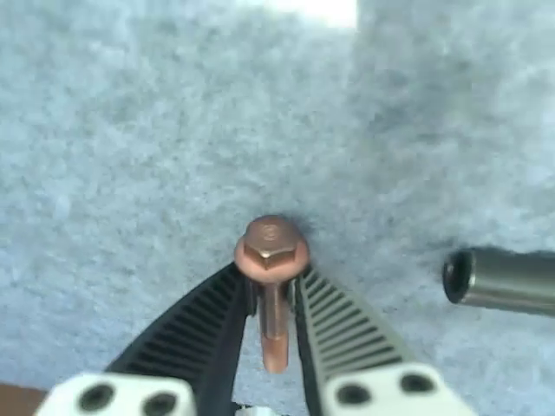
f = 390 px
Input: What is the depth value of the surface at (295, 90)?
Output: 8.6 cm
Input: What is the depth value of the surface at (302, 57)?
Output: 8.0 cm
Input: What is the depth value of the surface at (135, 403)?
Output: 7.0 cm
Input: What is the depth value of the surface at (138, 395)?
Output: 7.1 cm
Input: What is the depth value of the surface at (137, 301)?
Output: 17.7 cm
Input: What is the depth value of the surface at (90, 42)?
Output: 8.7 cm
